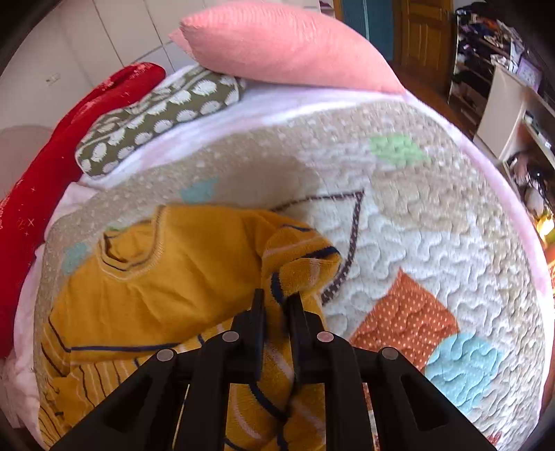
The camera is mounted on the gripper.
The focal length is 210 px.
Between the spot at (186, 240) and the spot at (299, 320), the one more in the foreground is the spot at (299, 320).
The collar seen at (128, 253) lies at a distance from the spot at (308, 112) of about 32.3 cm.
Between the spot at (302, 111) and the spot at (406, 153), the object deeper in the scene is the spot at (302, 111).
